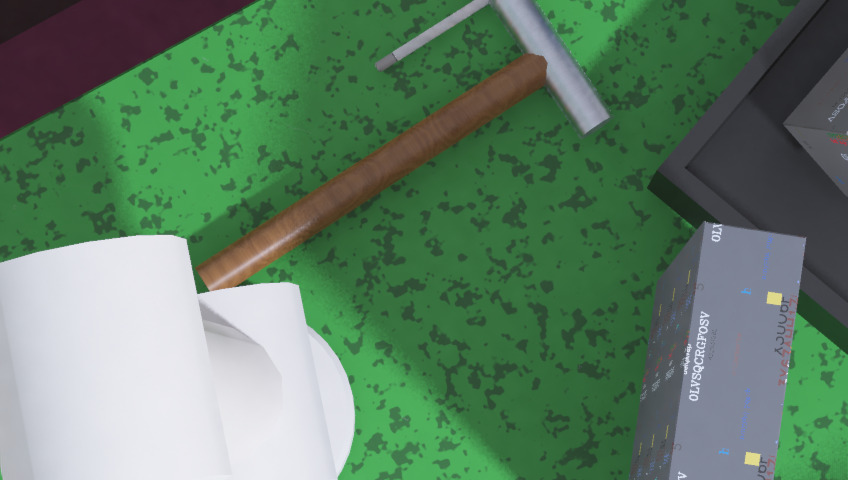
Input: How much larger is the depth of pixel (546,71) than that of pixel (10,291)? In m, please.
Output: 0.48 meters
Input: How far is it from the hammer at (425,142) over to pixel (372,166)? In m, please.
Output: 0.04 meters
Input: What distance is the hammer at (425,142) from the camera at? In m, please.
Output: 1.68 meters
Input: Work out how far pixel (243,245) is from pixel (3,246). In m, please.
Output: 0.16 meters
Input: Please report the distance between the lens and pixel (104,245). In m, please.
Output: 1.21 meters
